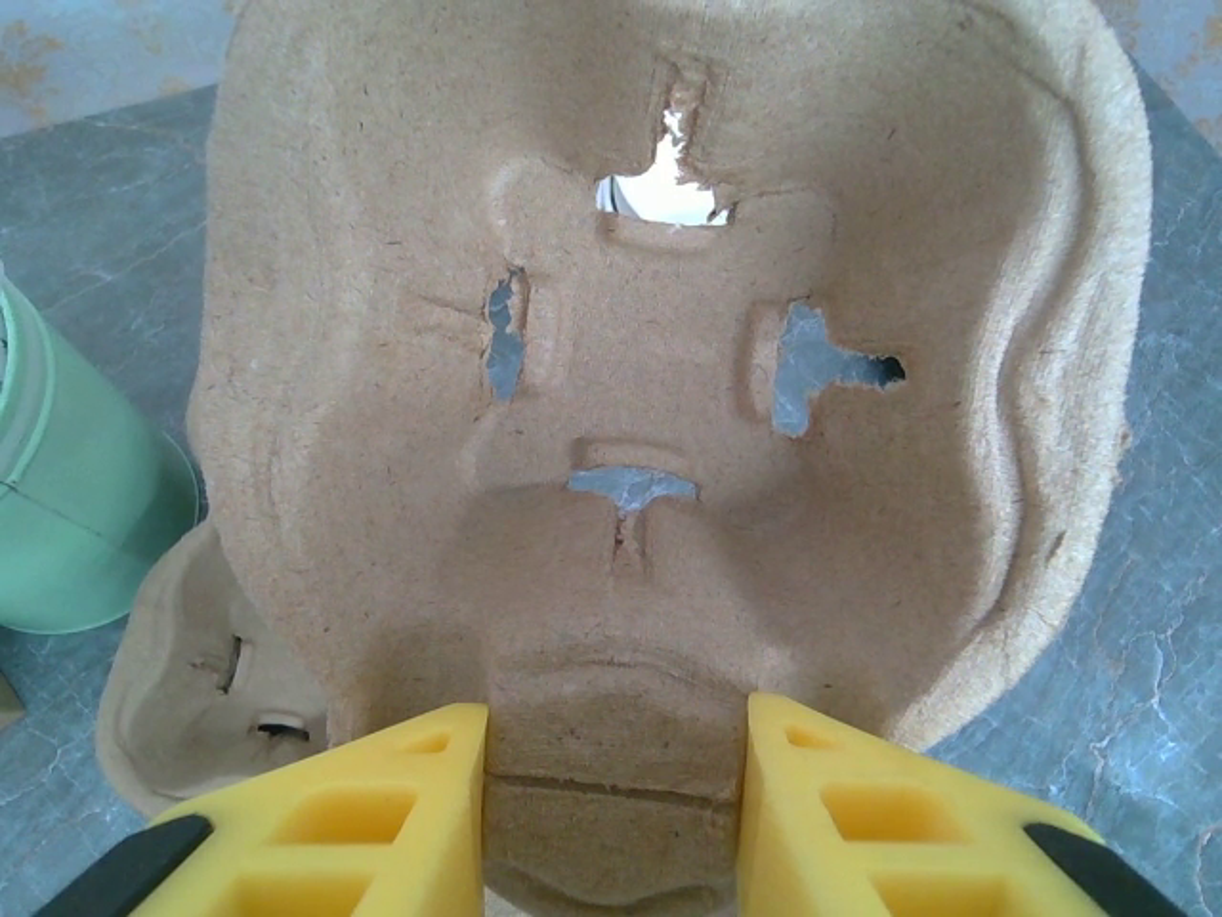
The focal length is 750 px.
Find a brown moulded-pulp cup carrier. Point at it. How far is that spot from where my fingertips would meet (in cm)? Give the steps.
Where the fingertips would meet: pixel (611, 738), depth ≈ 9.4 cm
Brown moulded-pulp cup carrier: pixel (650, 383), depth ≈ 11.8 cm
Forward = object depth − fingertip depth = 11.8 − 9.4 = 2.4 cm
Right of the fingertips ≈ 0.6 cm
Down from the fingertips ≈ -4.7 cm
Distance = √(forward² + right² + down²) = √(2.4² + 0.6² + (-4.7)²) = 5.3 cm
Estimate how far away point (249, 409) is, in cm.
8.5
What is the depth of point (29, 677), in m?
0.321
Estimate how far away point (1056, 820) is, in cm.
6.3
